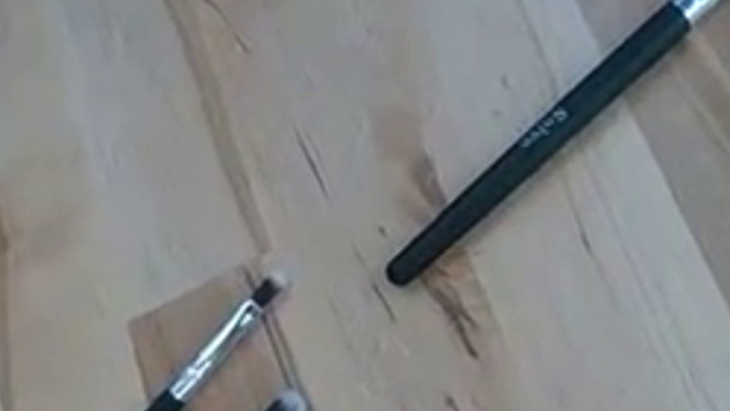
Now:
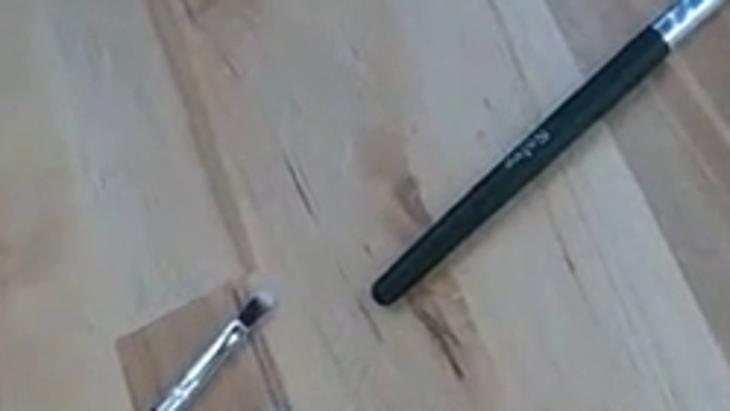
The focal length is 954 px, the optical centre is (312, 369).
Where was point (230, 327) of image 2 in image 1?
[243, 307]
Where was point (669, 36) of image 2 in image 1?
[690, 13]
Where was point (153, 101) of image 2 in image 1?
[166, 80]
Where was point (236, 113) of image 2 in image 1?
[249, 92]
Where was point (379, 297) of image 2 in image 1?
[394, 278]
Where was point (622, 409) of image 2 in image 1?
[639, 390]
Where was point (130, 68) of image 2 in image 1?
[143, 48]
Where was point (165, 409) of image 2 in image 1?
[178, 389]
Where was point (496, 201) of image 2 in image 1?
[512, 180]
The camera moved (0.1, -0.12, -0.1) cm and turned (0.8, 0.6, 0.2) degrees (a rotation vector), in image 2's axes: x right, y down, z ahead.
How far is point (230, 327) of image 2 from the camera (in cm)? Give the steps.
Same point in image 1: (243, 307)
Lens distortion: small
Without the rotation = (243, 307) rotated by (-0.8, -0.6, -0.2) degrees = (233, 321)
Parallax in y = 321 - 327 = -6 px, too small to triangulate
Depth ≈ 23.4 cm
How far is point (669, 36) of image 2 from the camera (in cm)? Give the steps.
Same point in image 1: (690, 13)
Lens distortion: small
Without the rotation = (690, 13) rotated by (-0.8, -0.6, -0.2) degrees = (675, 28)
Parallax in y = 28 - 36 = -8 px, too small to triangulate
Depth ≈ 20.5 cm
